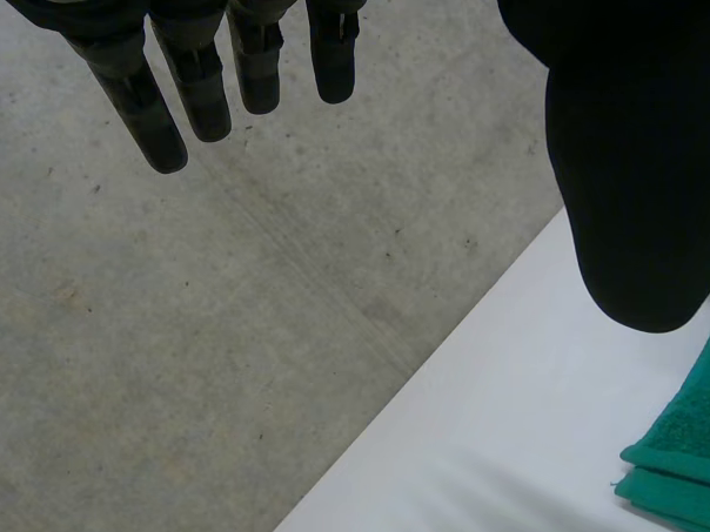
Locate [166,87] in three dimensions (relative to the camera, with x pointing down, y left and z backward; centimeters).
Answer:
(-24.8, 26.2, -63.8)

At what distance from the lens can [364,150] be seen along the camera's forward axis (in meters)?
0.703

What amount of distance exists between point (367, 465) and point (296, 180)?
39.7 cm

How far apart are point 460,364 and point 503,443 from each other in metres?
0.196

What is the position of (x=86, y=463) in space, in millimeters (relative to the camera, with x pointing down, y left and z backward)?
(246, 334, -560)

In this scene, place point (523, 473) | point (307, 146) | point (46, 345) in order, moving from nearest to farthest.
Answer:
point (523, 473) < point (46, 345) < point (307, 146)

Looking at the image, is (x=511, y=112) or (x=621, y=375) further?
(x=511, y=112)

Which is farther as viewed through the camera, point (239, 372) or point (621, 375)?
point (239, 372)

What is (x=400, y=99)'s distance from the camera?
0.729 metres

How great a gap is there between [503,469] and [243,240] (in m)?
0.437

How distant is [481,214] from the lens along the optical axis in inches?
29.18

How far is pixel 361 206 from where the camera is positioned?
2.269 ft

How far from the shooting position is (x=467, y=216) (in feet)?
2.408

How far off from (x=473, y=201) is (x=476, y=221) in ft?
0.107

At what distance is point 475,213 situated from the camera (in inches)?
29.08

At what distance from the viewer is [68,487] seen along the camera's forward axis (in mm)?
552

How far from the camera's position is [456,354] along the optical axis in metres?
0.613
